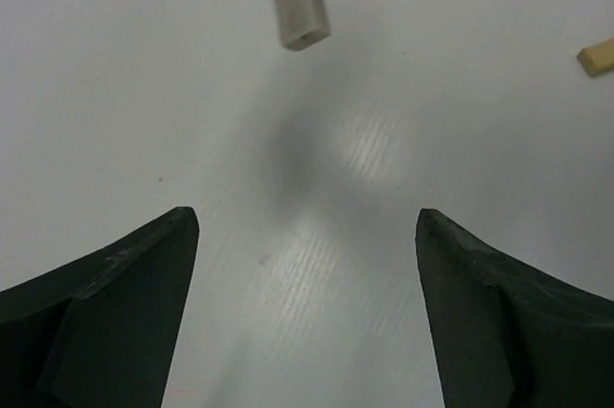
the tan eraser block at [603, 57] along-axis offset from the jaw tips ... 24 centimeters
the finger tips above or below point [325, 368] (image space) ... above
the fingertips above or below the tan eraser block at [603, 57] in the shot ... below
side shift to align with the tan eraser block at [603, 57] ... 23 centimeters to the right
